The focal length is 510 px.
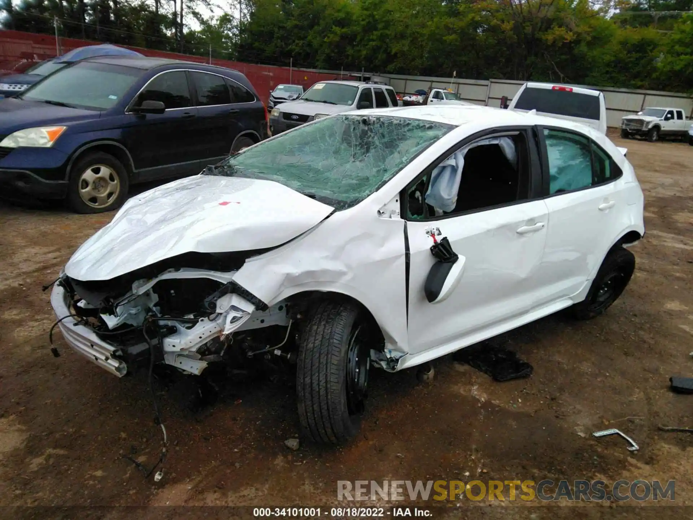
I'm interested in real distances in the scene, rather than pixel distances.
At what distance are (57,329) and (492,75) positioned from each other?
41.2 metres

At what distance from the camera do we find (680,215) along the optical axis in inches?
339

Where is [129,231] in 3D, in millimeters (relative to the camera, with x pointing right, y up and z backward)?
(-1140, 151, -2674)

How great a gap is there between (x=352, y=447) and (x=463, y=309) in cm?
102

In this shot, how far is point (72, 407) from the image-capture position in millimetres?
2848

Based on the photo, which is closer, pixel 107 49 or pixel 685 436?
pixel 685 436

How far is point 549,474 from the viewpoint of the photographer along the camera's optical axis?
261 cm

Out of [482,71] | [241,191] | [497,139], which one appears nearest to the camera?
[241,191]

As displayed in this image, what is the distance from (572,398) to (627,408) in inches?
13.1

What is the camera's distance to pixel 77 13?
30609 mm

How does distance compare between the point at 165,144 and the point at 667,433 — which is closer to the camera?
the point at 667,433

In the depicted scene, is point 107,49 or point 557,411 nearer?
point 557,411

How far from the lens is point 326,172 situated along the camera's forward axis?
121 inches

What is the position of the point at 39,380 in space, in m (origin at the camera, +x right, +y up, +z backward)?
(-1.85, -0.72, -3.06)

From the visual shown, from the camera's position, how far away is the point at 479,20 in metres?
36.7

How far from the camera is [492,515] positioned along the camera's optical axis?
2.33 m

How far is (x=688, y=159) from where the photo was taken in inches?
691

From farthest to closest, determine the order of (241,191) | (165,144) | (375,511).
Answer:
(165,144)
(241,191)
(375,511)

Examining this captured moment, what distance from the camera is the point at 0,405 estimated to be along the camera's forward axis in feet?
9.30

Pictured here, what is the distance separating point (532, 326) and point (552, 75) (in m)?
38.7

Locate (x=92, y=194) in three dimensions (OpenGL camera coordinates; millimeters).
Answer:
(-2974, 773, -5965)

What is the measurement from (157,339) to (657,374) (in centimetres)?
339

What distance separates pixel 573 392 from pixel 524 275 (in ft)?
2.77
